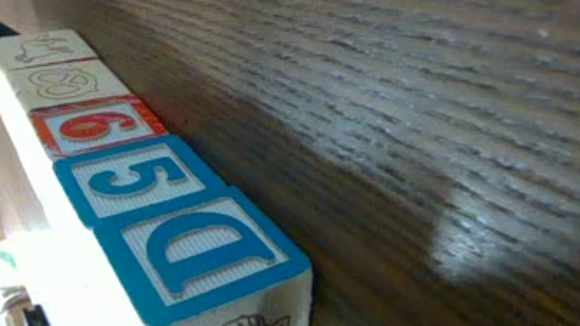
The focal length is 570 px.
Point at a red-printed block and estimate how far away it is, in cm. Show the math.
Position in the image: (81, 128)
Opposite edges: (39, 135), (152, 114)
Apparent span = √((152 − 39)² + (135 − 114)²) = 115 px
Actual span ≈ 2.8 cm
Distance from the camera = focal length × actual span ÷ apparent span = 570 × 2.8 ÷ 115 = 13.9 cm
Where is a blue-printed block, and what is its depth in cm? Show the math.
Position in the image: (119, 180)
Opposite edges: (69, 197), (197, 155)
Apparent span = √((197 − 69)² + (197 − 155)²) = 135 px
Actual span ≈ 2.9 cm
Distance from the camera = focal length × actual span ÷ apparent span = 570 × 2.9 ÷ 135 = 12.2 cm
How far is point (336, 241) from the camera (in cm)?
9.2
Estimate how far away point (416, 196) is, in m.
0.07
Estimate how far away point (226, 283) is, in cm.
9.2
